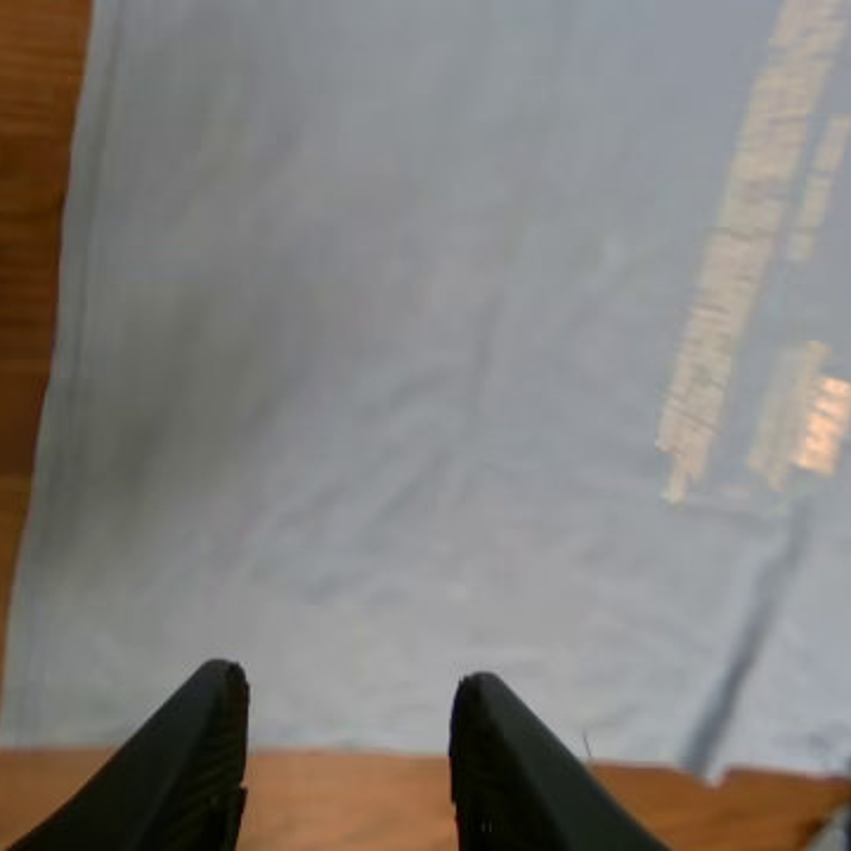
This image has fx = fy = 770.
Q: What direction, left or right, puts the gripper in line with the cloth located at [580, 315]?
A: right
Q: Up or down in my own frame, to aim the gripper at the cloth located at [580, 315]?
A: down
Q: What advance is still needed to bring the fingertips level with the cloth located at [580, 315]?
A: about 8.8in
